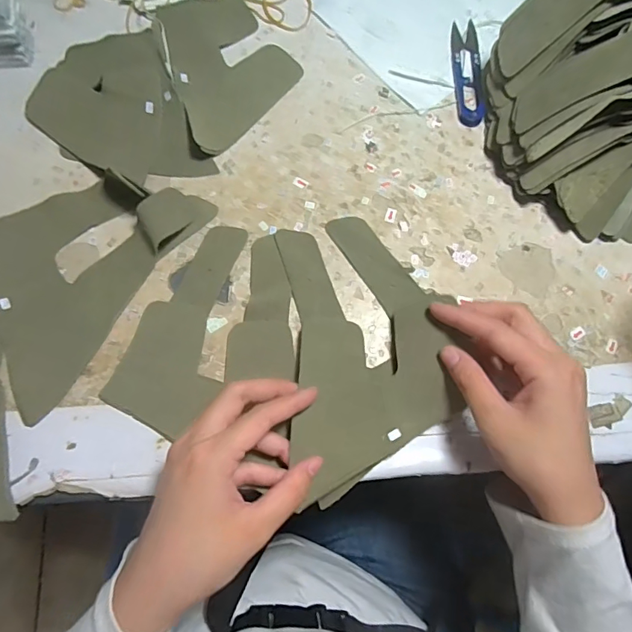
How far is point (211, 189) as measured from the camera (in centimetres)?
35.2

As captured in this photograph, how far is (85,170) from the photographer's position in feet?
1.161

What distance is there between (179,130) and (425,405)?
0.904 ft

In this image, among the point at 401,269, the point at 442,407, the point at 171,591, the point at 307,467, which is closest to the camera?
the point at 171,591

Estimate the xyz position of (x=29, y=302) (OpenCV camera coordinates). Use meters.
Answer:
(-0.201, -0.009, 0.324)

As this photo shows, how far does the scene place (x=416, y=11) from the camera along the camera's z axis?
40.4 centimetres

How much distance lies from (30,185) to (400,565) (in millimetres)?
462

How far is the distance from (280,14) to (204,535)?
40.7cm

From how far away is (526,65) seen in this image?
0.336 metres

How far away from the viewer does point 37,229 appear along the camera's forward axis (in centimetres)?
33.8

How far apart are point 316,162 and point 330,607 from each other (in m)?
0.340

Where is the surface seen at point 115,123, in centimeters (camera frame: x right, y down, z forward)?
(-15.3, -14.8, 35.4)

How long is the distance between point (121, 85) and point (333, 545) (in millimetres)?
452

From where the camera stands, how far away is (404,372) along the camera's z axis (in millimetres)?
311

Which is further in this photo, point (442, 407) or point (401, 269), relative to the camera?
point (401, 269)

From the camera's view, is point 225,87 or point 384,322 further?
point 225,87

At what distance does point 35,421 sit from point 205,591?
0.163 metres

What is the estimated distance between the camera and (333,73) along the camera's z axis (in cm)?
38.7

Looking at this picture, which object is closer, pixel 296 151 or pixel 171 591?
pixel 171 591

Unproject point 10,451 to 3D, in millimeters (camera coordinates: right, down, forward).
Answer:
(-196, 87, 297)

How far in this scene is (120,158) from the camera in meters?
0.350

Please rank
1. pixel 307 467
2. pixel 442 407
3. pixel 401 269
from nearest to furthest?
pixel 307 467, pixel 442 407, pixel 401 269

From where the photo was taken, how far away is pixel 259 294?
1.085 ft
